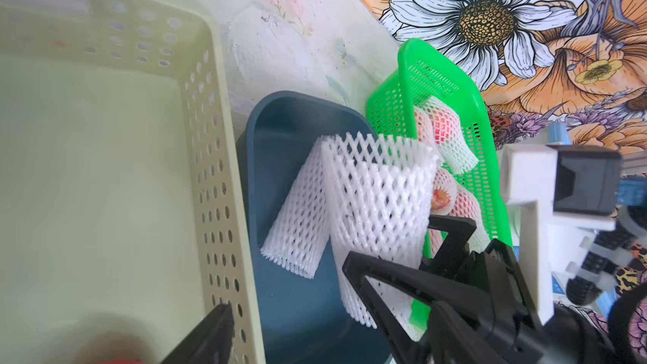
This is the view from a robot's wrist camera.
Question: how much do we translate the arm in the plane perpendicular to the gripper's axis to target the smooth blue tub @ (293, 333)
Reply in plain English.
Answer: 4.0 cm to the left and 15.8 cm down to line up with the smooth blue tub @ (293, 333).

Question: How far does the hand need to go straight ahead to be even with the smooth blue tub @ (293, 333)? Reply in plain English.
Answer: Still 9.7 cm.

